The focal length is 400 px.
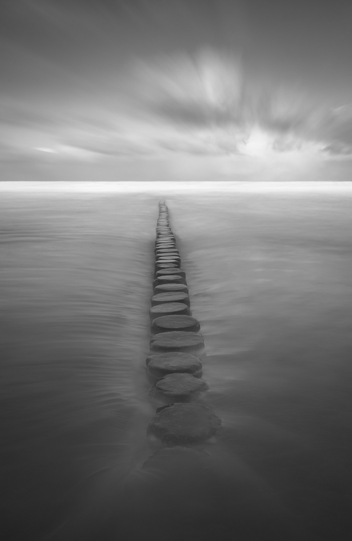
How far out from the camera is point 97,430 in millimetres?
1387

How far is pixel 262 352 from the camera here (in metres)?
2.08

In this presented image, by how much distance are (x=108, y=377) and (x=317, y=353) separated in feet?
3.42

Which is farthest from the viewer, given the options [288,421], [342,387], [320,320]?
[320,320]

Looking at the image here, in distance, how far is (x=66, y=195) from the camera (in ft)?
63.5

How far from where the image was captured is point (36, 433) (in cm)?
134

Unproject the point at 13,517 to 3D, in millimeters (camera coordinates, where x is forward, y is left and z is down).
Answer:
(971, 396, 601)

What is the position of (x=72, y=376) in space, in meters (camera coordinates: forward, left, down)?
(1.78, 0.46, 0.47)

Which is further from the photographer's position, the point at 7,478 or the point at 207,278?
the point at 207,278

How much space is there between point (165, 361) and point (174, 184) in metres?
52.6

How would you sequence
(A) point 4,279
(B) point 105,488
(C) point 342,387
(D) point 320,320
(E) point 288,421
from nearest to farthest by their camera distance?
(B) point 105,488
(E) point 288,421
(C) point 342,387
(D) point 320,320
(A) point 4,279

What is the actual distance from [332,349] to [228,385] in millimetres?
693

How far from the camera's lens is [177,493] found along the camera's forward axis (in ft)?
3.44

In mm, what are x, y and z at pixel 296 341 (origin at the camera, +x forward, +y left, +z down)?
(2197, -664, 393)

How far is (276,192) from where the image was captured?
78.6 feet

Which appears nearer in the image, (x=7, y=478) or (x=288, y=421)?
(x=7, y=478)

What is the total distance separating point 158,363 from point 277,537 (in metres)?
0.84

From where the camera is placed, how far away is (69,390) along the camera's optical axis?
165 cm

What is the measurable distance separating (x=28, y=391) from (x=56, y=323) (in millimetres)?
873

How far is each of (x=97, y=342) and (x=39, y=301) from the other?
84 cm

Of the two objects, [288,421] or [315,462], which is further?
[288,421]

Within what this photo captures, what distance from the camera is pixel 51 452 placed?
4.05ft

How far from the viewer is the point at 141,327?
264cm
